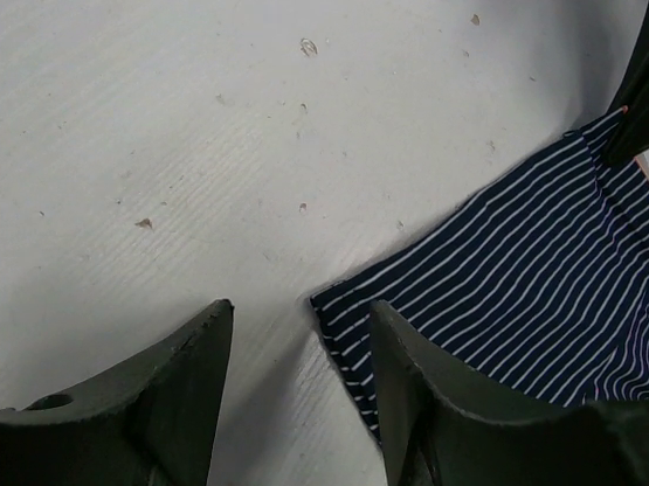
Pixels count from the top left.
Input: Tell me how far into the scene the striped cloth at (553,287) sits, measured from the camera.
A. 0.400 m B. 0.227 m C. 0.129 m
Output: B
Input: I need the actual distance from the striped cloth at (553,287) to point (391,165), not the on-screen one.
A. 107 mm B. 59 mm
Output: A
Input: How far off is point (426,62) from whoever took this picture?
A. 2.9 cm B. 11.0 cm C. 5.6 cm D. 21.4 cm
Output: D
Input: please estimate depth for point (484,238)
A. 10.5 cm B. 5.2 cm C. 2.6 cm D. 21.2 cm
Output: D
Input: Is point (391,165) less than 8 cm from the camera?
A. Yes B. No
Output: B
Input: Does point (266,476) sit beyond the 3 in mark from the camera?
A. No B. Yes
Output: B
